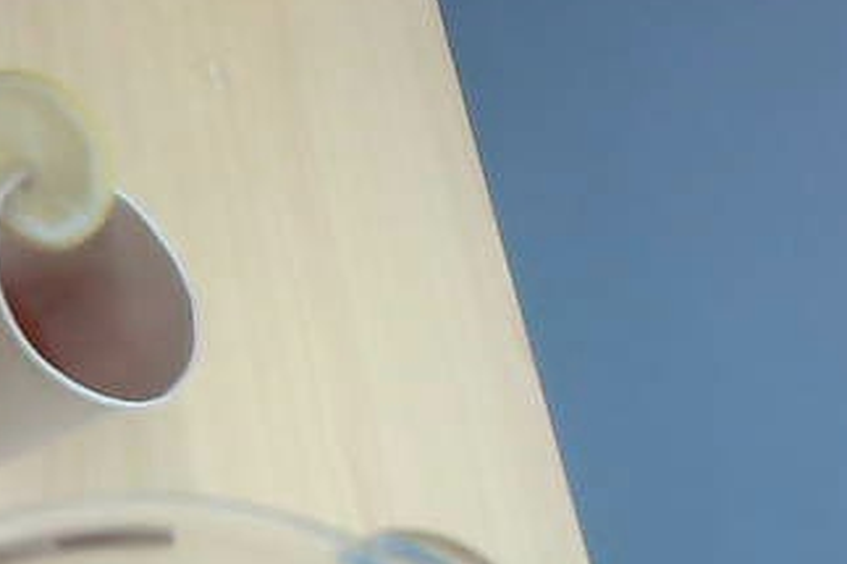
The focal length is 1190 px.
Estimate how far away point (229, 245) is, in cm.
54.8
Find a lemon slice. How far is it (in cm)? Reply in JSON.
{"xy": [27, 129], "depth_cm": 33.2}
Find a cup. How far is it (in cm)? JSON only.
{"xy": [103, 355], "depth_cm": 38.2}
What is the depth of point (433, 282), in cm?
67.4
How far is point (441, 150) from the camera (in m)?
0.744
